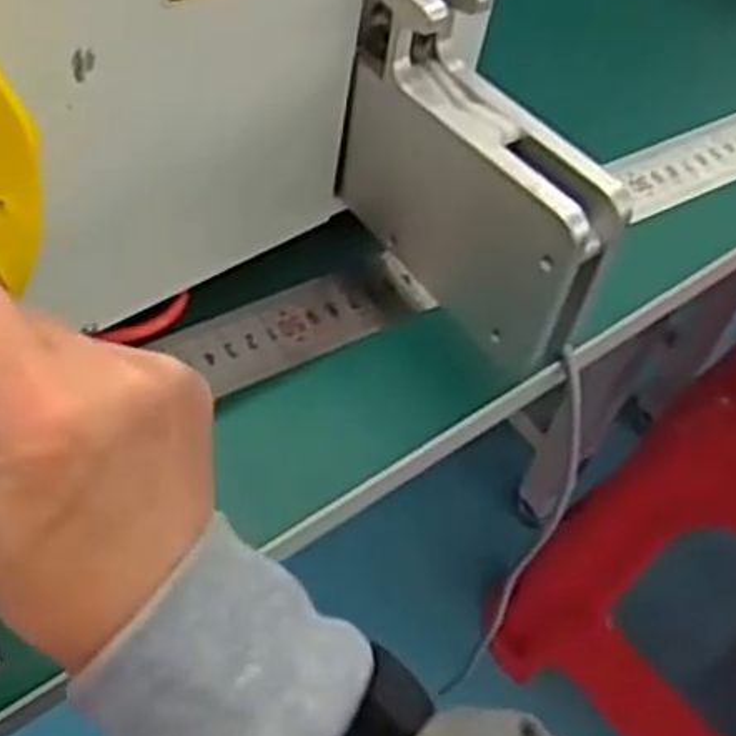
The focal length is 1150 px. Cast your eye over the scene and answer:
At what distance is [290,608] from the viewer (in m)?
0.31

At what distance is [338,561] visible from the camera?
1.41 metres

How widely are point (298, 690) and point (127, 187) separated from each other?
203 millimetres

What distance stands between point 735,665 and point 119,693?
998 millimetres

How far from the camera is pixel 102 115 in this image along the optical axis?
37.2cm

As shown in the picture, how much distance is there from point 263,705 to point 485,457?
1.04 metres

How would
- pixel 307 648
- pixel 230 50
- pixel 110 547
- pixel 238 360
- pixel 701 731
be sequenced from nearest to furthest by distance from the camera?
pixel 110 547
pixel 307 648
pixel 230 50
pixel 238 360
pixel 701 731

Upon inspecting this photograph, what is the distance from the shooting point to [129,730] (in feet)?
0.94

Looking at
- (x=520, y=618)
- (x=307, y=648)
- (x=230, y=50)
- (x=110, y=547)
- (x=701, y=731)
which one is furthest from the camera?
(x=520, y=618)

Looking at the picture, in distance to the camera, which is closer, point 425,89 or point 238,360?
point 425,89

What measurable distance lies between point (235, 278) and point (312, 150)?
0.07 meters

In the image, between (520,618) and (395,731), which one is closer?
(395,731)

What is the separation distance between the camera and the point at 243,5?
1.256 feet

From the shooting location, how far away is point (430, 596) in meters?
1.38

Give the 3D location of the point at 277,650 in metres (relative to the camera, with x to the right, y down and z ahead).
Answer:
(-0.024, 0.072, 0.296)

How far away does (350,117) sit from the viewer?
46.8cm

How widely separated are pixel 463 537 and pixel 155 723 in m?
1.08

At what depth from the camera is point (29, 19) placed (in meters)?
0.33

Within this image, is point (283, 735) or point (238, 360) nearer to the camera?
point (283, 735)

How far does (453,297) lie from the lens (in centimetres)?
47.2

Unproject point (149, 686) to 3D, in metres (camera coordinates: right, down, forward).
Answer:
(-0.053, 0.076, 0.278)

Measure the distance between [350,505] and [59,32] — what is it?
0.688 ft

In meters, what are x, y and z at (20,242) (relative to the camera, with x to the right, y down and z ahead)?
(-0.097, -0.035, 0.313)
